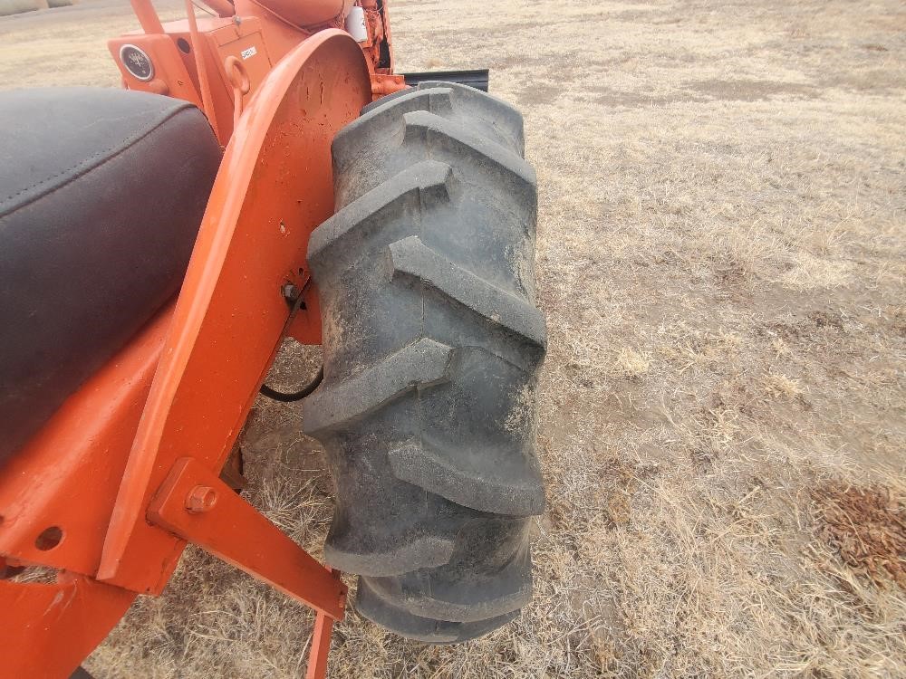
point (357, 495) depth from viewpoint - 90.8 cm
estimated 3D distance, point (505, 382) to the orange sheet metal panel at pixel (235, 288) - 40.0 cm
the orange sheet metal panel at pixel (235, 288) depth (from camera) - 86.0 cm
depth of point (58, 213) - 75.0 cm
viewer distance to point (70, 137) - 81.9 cm
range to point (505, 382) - 90.0 cm
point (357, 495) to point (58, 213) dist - 53.0 cm
